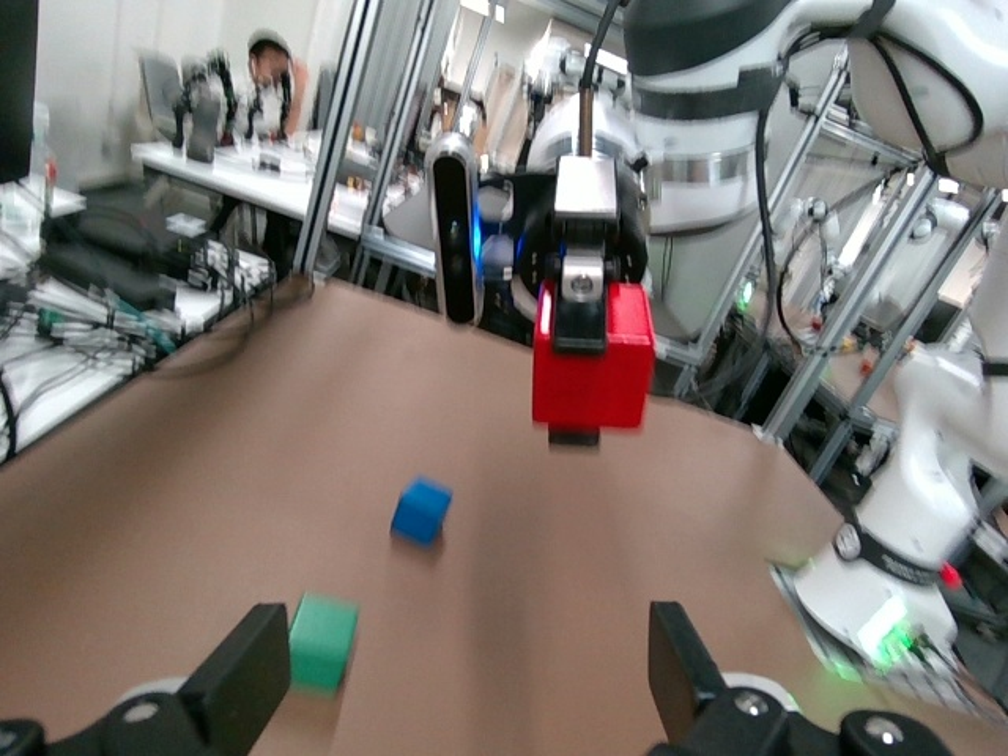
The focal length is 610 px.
<question>gripper aperture needed for the blue cube near (x=426, y=503)? Use cm.</question>
<answer>5.3</answer>
<question>Please identify which of the blue cube near (x=426, y=503) and the red block near (x=583, y=394) is nearest the camera.</question>
<answer>red block</answer>
<question>How much distance separates the camera from the green block near (x=323, y=629)? Use cm.</question>
<answer>48.8</answer>
